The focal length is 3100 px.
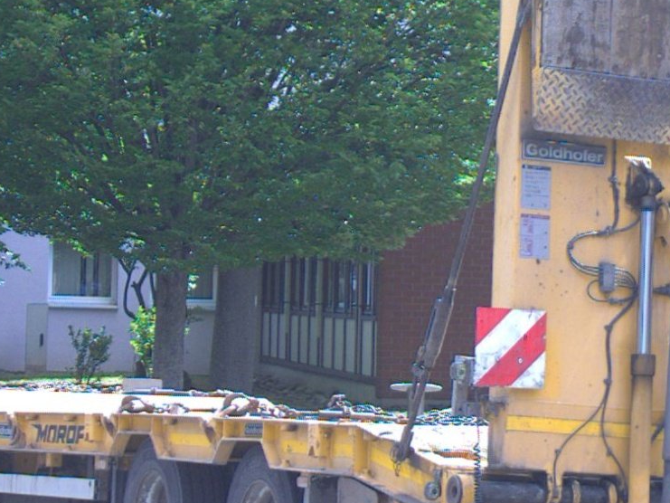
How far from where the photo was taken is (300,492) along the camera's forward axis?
13.0 m

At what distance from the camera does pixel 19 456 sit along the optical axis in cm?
1648

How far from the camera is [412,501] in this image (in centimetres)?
1177

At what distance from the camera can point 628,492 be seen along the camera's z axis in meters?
11.4

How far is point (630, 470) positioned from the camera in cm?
1127

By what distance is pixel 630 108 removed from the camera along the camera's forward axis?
440 inches

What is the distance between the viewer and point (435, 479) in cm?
1151

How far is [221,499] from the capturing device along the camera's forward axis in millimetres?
13992
